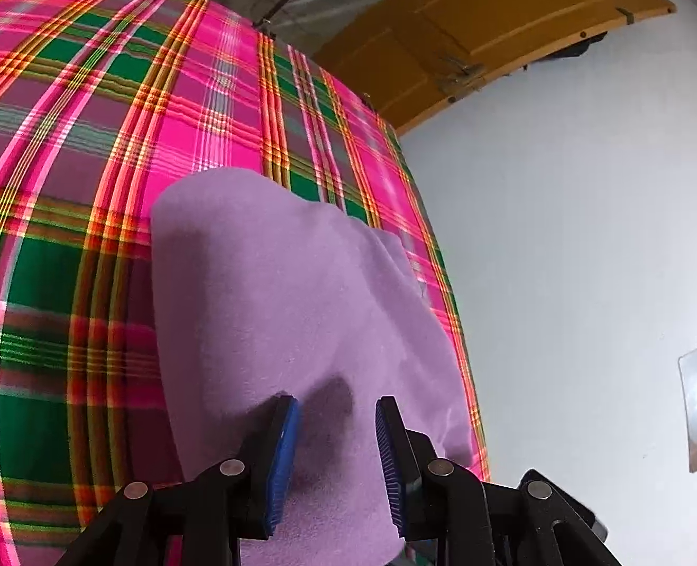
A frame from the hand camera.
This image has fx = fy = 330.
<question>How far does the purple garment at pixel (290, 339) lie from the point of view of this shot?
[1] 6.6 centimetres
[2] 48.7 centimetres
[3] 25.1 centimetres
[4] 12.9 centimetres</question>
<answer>[4]</answer>
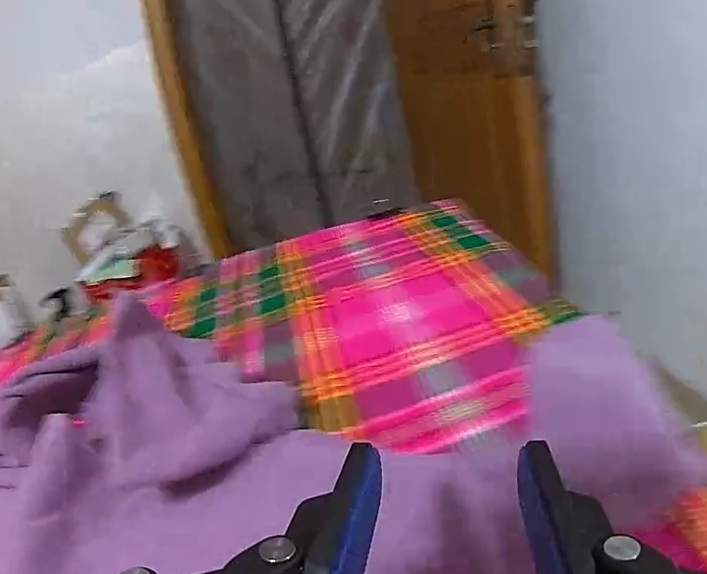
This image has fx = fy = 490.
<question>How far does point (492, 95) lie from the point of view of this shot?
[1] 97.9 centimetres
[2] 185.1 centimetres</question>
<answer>[1]</answer>
